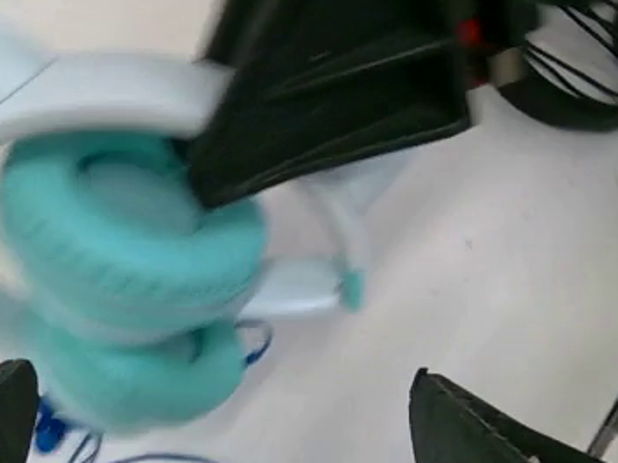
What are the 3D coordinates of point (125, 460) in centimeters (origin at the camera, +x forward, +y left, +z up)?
(36.4, 10.1, -12.6)

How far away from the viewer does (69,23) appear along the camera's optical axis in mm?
484

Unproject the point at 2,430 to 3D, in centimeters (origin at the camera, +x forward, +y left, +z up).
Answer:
(12.4, 5.9, -3.8)

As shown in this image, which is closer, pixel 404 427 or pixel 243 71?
pixel 243 71

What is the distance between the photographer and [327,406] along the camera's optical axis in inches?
16.12

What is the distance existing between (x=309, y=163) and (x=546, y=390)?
328 millimetres

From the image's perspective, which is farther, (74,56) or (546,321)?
(546,321)

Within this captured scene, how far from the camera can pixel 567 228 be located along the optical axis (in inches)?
20.35

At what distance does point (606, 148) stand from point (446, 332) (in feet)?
0.717

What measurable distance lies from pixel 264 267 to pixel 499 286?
0.947ft

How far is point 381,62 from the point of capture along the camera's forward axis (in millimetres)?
183

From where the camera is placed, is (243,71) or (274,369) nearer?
(243,71)

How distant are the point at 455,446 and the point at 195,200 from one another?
0.105 meters

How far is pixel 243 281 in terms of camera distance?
210mm

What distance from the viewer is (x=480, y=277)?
47.9 centimetres

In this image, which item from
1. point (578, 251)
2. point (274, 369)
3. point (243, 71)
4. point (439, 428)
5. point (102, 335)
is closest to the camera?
point (439, 428)

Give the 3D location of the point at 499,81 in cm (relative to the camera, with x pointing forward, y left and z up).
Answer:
(19.0, -4.9, 3.9)

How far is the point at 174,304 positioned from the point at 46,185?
0.050 m

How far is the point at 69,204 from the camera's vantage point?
193 mm

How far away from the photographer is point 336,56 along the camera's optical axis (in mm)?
183

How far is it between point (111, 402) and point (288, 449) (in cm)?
19.2

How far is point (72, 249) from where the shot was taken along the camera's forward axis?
19.0 centimetres

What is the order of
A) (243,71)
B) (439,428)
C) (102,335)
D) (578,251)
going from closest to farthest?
(439,428)
(243,71)
(102,335)
(578,251)
